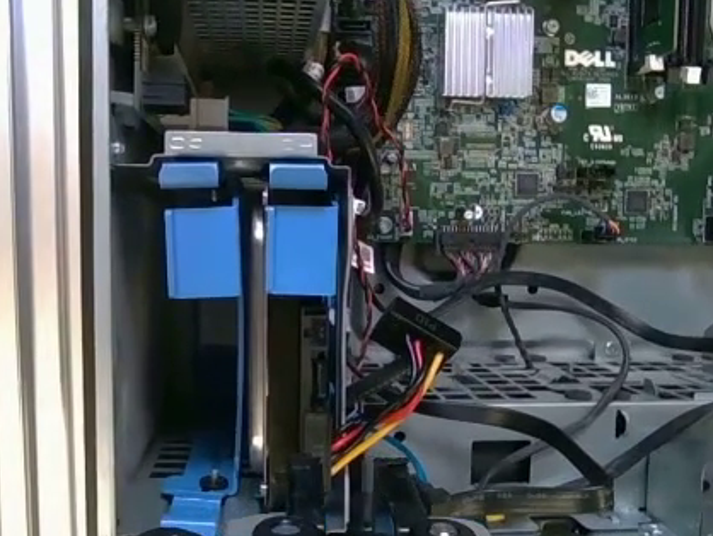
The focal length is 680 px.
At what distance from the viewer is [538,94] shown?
1.136 feet

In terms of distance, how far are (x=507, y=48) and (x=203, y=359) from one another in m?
0.212

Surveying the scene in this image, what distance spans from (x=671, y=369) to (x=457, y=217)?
0.125 m

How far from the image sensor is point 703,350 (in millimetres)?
319

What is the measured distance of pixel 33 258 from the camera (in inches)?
13.14

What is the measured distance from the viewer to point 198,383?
332 mm

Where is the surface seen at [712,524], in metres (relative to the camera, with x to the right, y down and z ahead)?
(0.119, 0.087, 0.235)

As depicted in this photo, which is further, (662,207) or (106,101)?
(662,207)

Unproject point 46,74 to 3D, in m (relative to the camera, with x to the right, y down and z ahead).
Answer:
(-0.157, -0.099, 0.331)

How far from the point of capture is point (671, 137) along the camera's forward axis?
360mm

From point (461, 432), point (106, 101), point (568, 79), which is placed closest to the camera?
point (106, 101)

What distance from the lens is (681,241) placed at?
36.5cm

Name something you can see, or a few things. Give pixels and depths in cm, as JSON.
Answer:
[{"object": "disk", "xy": [297, 333], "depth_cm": 20.3}]

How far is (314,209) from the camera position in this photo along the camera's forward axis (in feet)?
0.647

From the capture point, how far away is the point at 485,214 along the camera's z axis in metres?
0.345

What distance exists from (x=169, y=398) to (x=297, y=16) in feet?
0.588

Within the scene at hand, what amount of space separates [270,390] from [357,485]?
0.041 meters

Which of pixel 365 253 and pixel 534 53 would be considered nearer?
pixel 365 253
